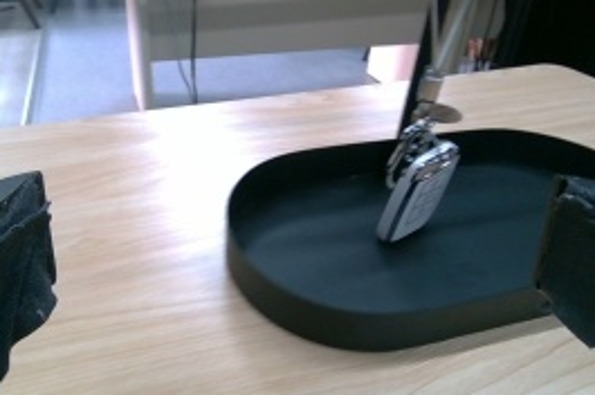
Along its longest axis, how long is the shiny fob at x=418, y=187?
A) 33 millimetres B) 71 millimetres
B
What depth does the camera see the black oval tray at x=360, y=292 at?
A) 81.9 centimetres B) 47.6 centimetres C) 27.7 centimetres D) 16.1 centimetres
C
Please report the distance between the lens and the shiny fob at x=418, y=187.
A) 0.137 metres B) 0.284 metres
B
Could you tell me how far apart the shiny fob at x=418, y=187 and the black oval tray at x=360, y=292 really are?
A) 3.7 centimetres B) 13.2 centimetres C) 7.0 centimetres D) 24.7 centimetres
C
